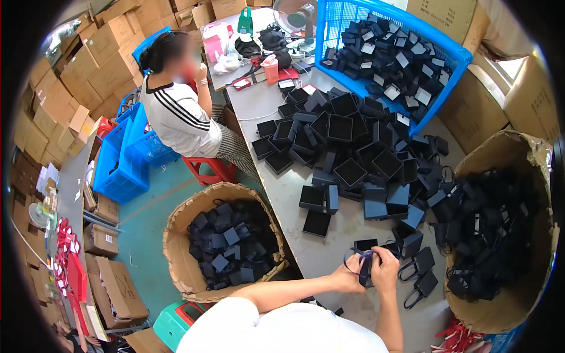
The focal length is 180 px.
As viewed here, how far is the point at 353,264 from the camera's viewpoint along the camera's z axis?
0.409 meters

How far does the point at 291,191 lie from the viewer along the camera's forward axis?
71.7 centimetres

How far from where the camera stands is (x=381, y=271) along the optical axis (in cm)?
34.9

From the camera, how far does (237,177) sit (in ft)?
4.857

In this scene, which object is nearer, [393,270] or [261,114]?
[393,270]

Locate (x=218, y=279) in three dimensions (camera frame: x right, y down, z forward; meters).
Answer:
(-0.481, 0.663, 1.018)

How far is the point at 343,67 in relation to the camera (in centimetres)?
96.8

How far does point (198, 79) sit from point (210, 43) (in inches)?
25.17

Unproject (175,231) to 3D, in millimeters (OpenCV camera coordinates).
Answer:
(-739, 329, 968)

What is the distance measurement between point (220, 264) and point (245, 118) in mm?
869

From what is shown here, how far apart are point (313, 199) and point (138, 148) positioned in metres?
1.747

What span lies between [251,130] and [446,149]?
1.086 metres

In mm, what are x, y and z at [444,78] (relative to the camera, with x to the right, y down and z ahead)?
(858, -565, 610)

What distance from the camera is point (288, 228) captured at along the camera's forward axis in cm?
66.4

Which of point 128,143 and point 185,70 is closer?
point 185,70

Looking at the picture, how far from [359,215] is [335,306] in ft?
1.193

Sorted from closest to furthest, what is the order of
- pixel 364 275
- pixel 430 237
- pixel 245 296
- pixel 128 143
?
pixel 245 296 → pixel 364 275 → pixel 430 237 → pixel 128 143

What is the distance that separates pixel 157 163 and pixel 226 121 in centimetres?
102.8

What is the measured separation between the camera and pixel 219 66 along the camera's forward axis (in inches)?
40.85

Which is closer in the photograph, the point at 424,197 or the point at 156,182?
the point at 424,197

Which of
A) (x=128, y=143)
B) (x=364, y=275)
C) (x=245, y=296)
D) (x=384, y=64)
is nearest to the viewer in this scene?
(x=245, y=296)

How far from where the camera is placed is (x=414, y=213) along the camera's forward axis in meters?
0.574

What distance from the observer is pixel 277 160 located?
75.5 centimetres
